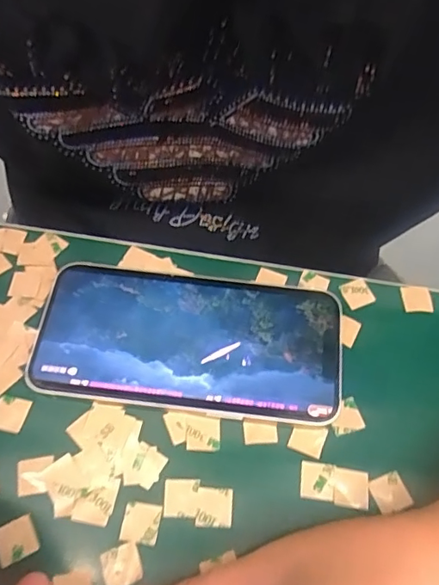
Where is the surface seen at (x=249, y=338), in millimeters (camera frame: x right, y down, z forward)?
(14, 22, 249)

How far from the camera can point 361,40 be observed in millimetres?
191

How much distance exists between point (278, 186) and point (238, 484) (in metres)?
0.16

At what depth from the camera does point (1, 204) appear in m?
1.31

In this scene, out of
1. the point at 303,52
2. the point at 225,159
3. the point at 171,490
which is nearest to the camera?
the point at 303,52

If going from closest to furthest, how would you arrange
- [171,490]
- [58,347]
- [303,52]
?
[303,52]
[171,490]
[58,347]

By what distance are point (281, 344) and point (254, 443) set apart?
0.05m

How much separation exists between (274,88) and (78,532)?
203 millimetres

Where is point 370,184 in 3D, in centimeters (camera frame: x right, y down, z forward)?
(7.4, -5.3, 25.2)

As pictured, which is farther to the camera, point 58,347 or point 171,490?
point 58,347

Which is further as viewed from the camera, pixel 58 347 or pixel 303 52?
pixel 58 347

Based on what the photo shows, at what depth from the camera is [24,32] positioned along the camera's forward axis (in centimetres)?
20.5

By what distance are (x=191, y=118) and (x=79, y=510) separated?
0.19 metres

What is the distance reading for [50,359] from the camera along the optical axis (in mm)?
241

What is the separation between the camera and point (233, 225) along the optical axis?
0.998 feet

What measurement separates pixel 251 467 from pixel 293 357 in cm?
5.4

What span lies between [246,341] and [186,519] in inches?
3.29

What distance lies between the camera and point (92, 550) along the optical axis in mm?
207

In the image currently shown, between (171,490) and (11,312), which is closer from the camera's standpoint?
(171,490)

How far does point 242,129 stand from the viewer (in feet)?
0.83

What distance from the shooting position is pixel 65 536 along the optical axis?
8.24 inches

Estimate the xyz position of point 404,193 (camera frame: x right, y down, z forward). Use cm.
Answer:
(8.7, -4.7, 24.2)

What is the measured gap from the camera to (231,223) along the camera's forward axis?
0.30m
